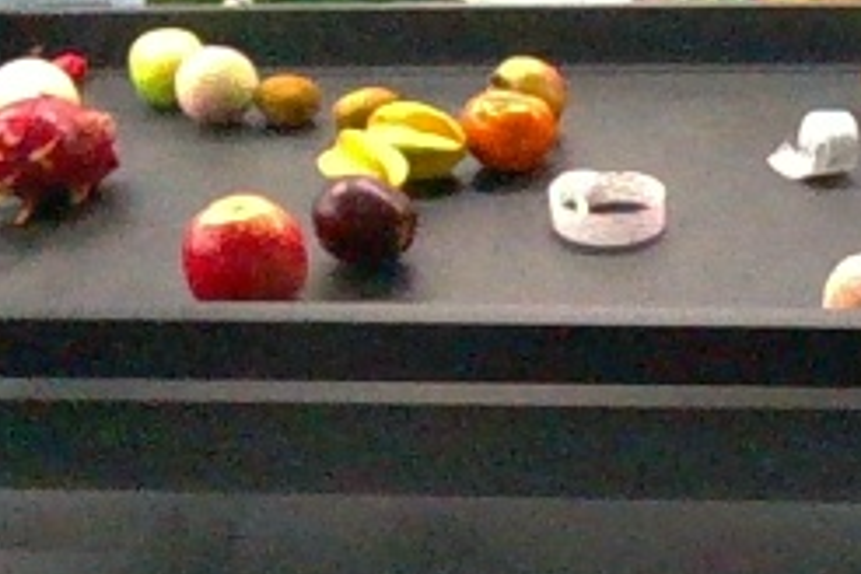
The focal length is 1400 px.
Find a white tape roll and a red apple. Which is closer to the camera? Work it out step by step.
White tape roll: pixel (596, 208), depth ≈ 119.4 cm
Red apple: pixel (239, 243), depth ≈ 103.1 cm
Compare the depths: 103.1 < 119.4
Answer: red apple
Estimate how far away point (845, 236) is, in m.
1.177
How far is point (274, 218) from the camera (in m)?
1.053
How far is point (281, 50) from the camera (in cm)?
158.4
